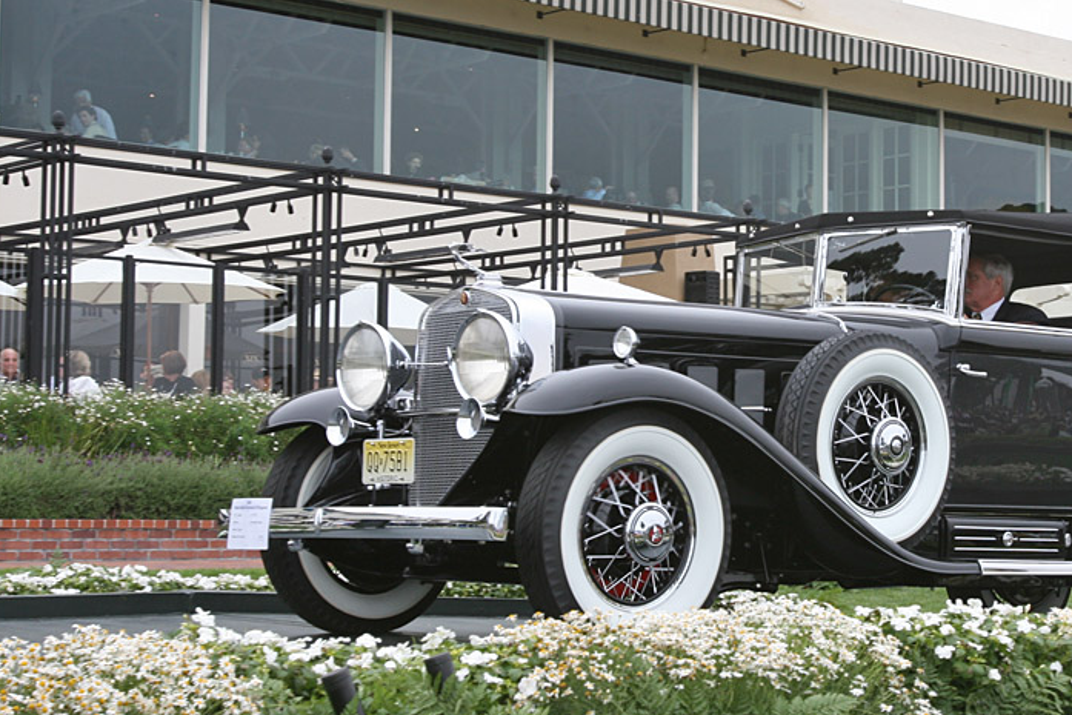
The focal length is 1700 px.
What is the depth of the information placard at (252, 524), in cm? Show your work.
Opposite edges: (249, 497), (249, 551)
True span ~ 20.5 cm
Apparent span = 551 - 497 = 54 px
Distance = focal length * true span / apparent span = 1700 * 20.5 / 54 = 645.4 cm
